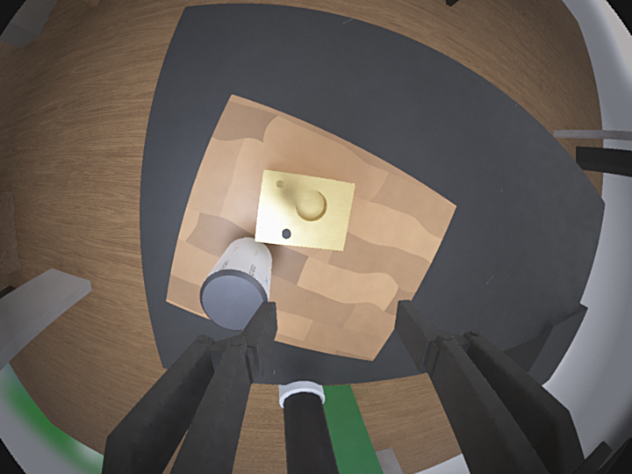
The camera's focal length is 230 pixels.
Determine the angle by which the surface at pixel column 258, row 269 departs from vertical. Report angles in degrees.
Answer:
0
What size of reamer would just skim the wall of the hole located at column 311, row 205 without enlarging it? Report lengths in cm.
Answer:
3.6
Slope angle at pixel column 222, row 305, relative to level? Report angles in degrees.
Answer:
0
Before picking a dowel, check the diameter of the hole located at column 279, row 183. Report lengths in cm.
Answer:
0.8
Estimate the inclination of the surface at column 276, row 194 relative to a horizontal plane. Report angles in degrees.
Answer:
0
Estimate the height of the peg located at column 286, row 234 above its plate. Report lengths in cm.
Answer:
0.6
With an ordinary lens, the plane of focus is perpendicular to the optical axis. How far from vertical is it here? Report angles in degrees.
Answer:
73
